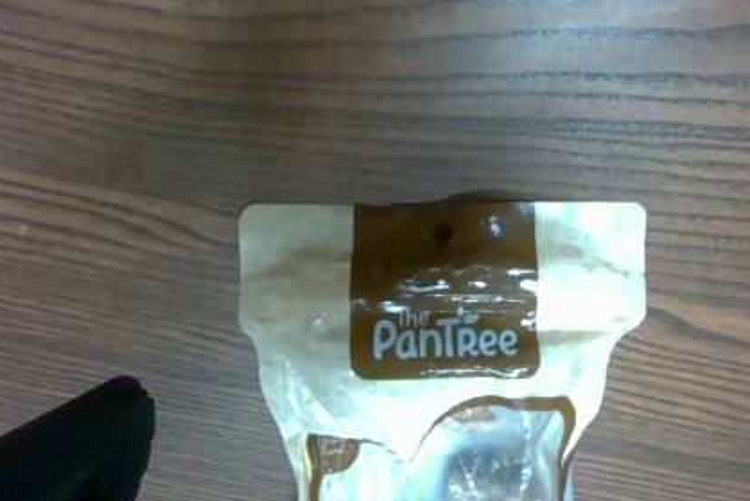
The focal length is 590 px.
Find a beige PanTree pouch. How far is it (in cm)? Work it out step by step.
Position in the image: (438, 313)
Edges: (259, 362), (607, 362)
Size in the image = 607 - 259 = 348 px
True size ≈ 13.7 cm
Depth = focal length * true size / size in the image = 590 * 13.7 / 348 = 23.2 cm
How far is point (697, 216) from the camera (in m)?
0.227
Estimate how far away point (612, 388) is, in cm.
25.1
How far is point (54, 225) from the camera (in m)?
0.226
